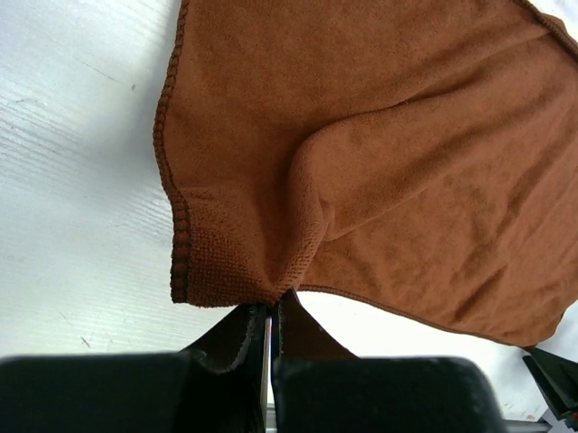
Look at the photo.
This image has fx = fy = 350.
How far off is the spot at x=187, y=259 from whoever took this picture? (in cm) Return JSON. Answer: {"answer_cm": 11.6}
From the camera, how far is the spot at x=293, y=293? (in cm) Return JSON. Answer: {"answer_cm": 11.9}
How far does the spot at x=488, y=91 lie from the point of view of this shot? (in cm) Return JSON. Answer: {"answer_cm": 26.0}
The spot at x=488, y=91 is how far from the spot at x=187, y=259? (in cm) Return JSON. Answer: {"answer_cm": 25.4}
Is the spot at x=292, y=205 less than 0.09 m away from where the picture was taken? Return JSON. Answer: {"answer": false}
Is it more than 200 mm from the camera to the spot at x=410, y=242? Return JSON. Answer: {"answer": true}
